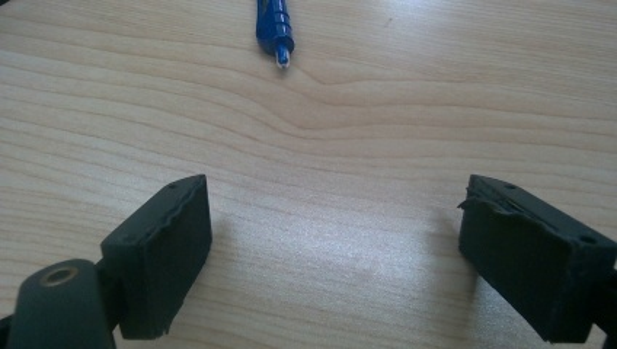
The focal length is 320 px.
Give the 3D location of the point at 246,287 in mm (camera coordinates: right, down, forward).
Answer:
(-19, 35, 97)

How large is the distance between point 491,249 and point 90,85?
0.161 m

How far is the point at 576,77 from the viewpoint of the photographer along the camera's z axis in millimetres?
136

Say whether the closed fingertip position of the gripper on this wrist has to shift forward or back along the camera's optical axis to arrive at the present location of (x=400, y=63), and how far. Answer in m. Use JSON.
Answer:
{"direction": "forward", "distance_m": 0.028}

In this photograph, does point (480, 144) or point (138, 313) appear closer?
point (138, 313)

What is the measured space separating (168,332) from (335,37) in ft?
0.446

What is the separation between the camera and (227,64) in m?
0.141

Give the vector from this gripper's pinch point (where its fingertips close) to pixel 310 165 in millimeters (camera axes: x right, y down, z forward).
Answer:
(-8, -10, 4)

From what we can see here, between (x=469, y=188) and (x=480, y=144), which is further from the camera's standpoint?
(x=480, y=144)

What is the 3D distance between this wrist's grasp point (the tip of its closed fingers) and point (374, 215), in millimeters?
17

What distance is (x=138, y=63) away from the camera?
0.465 feet

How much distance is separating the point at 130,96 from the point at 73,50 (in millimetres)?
45

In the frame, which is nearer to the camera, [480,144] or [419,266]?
[419,266]

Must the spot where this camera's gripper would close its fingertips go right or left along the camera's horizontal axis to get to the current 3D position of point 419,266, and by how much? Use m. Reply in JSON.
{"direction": "right", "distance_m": 0.026}

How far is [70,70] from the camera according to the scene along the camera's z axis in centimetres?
14.0

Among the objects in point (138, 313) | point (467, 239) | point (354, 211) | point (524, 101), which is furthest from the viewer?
point (524, 101)

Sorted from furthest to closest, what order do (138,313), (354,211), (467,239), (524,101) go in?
(524,101), (354,211), (467,239), (138,313)

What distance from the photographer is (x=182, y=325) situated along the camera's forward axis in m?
0.092

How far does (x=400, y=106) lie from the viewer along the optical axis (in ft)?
0.424

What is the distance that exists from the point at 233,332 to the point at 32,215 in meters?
0.080

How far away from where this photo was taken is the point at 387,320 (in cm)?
9.2

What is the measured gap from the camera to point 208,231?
97mm

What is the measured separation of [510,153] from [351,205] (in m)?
0.065

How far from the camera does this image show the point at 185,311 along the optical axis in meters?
0.093

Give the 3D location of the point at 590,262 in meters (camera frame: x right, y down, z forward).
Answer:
(0.051, 0.016, 0.057)

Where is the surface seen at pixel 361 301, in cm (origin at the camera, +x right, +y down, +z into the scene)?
(1.6, 3.8, 9.5)
